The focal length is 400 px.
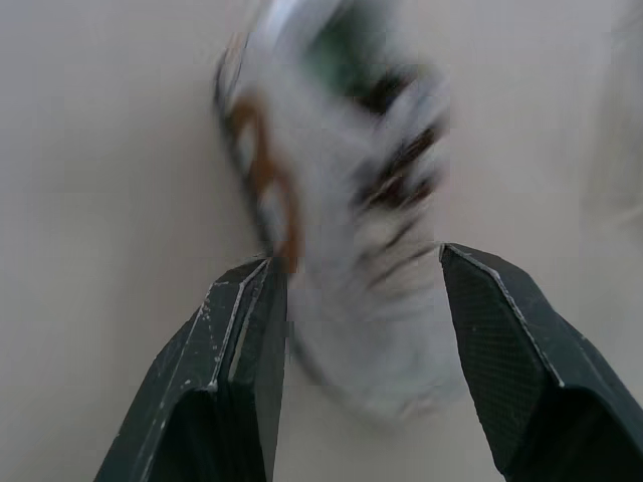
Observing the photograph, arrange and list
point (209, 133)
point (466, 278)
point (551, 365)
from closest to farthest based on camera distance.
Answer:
1. point (551, 365)
2. point (466, 278)
3. point (209, 133)

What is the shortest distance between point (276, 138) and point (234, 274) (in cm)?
6.1

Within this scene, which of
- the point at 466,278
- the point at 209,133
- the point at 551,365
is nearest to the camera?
the point at 551,365

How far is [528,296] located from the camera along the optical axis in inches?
2.74

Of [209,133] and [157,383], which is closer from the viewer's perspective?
[157,383]

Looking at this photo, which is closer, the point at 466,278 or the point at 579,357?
the point at 579,357

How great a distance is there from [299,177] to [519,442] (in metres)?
0.09

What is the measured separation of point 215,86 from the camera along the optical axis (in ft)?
0.52

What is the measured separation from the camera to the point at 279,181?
13.0 centimetres

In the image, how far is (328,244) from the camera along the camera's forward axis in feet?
0.42

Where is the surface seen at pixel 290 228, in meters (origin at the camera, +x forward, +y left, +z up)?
(0.133, 0.011, 0.004)

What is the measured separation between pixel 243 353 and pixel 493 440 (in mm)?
50

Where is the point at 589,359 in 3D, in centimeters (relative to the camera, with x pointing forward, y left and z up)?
(6.0, -4.0, -1.8)

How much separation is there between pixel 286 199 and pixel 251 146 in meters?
0.02

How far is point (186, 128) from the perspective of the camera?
0.15 m

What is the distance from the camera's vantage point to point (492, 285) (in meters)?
0.07

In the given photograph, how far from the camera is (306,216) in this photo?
0.421ft

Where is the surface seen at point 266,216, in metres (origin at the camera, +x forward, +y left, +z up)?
(0.142, 0.021, 0.008)

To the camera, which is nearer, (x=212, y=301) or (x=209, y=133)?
(x=212, y=301)

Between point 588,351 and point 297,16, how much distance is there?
0.417 ft

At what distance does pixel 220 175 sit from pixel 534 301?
12.1cm

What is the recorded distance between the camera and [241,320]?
6.8 cm

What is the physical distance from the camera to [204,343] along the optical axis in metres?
0.06
